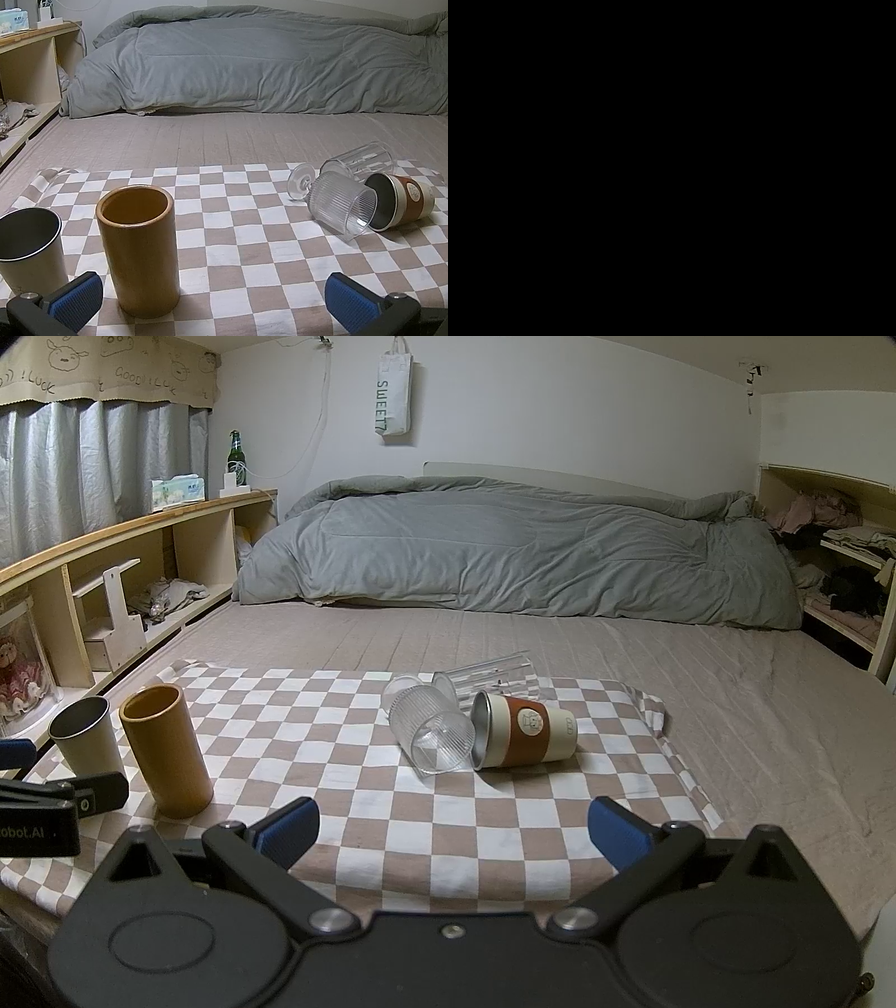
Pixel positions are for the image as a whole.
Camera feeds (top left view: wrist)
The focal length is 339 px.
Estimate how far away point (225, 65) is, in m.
1.076
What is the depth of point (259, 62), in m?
1.095
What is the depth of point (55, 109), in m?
1.052
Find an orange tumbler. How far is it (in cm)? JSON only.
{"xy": [139, 249], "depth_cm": 27.6}
